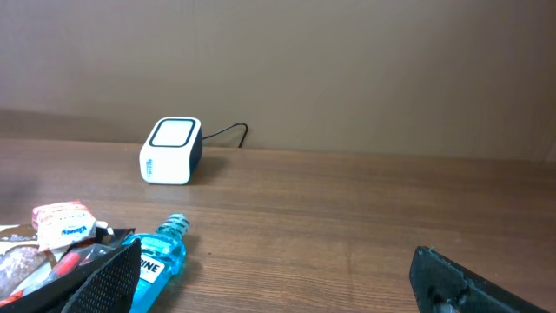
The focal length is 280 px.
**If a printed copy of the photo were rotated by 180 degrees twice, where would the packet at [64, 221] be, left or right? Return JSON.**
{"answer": "left"}

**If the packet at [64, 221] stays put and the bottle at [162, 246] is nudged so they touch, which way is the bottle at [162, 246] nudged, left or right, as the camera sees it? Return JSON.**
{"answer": "left"}

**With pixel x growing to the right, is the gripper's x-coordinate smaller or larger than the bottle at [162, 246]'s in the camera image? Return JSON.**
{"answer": "larger"}

